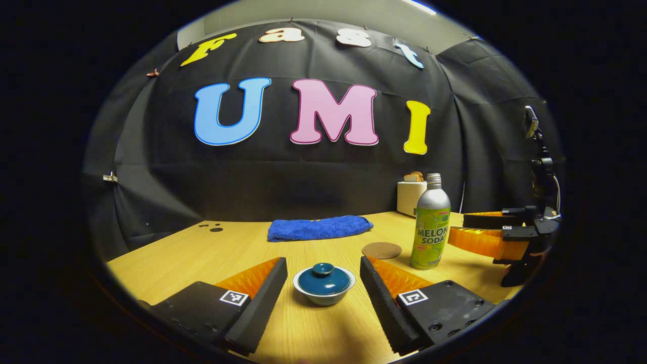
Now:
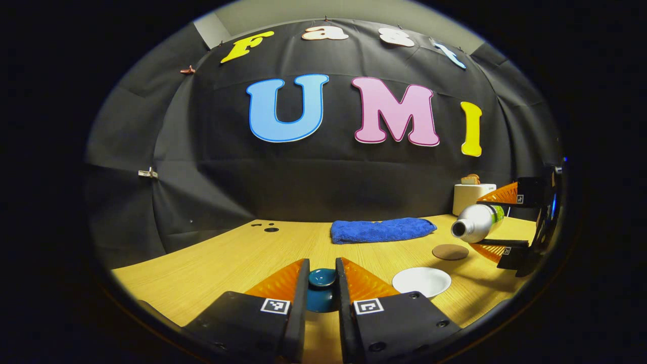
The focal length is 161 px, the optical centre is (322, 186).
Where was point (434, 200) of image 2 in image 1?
[377, 198]
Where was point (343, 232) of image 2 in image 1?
[277, 230]
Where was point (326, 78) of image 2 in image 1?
[269, 81]
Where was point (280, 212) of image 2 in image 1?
[225, 212]
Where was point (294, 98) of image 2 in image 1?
[236, 102]
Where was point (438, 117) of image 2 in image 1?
[379, 117]
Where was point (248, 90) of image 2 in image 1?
[197, 94]
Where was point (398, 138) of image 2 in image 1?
[334, 138]
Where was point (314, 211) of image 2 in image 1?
[255, 211]
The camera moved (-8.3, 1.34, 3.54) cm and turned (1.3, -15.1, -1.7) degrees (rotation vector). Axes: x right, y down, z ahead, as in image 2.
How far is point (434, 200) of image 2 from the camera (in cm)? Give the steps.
In image 1: (377, 198)
Lens distortion: too large to triangulate
Depth by eye ≈ 62.8 cm
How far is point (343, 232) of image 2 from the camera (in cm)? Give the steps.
In image 1: (277, 230)
Lens distortion: too large to triangulate
Depth by eye ≈ 47.4 cm
